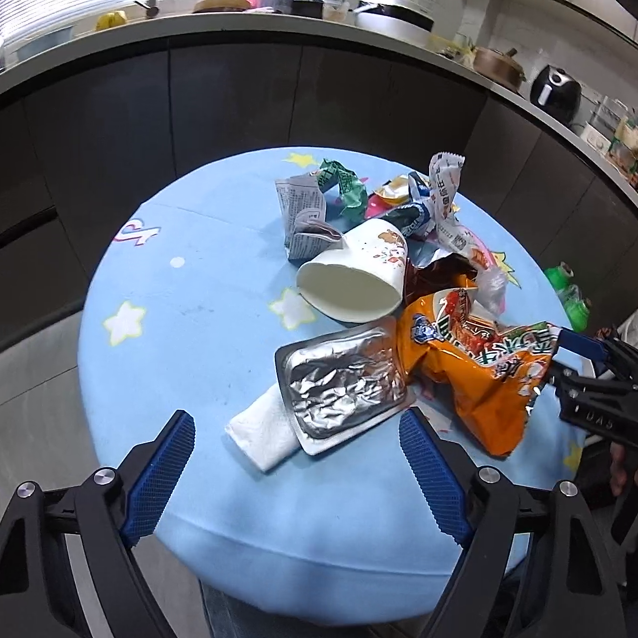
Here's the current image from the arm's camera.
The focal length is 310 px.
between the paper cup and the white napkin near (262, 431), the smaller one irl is the white napkin.
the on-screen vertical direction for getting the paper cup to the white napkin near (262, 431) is down
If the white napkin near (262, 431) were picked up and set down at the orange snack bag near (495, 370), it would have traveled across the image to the right.
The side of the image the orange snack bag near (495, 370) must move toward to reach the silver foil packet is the left.
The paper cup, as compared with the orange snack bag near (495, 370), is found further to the left in the image.
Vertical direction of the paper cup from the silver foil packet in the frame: up
